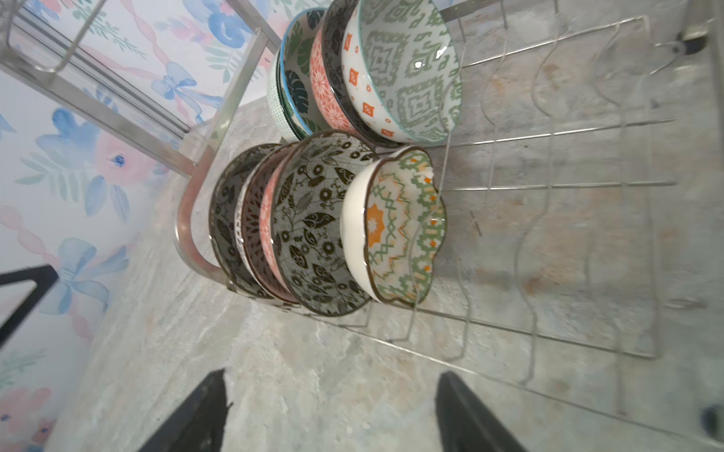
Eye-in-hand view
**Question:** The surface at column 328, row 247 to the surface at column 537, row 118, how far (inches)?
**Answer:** 8.1 inches

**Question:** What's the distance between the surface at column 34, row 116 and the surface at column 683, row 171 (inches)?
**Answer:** 36.0 inches

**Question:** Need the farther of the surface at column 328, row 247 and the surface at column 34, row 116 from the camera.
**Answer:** The surface at column 34, row 116

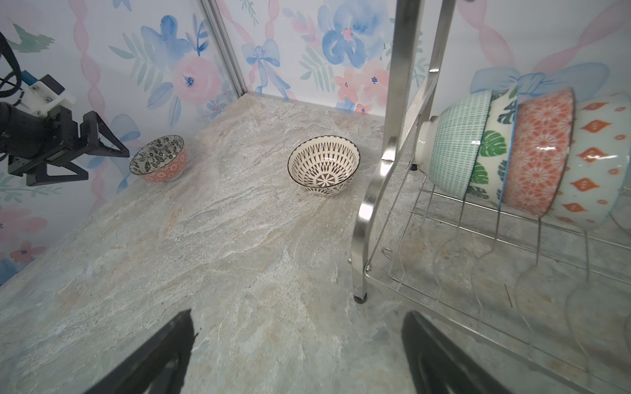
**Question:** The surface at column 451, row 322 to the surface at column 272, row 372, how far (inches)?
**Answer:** 7.9 inches

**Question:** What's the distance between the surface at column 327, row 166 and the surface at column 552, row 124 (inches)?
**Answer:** 10.5 inches

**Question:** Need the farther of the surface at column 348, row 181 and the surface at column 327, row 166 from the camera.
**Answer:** The surface at column 327, row 166

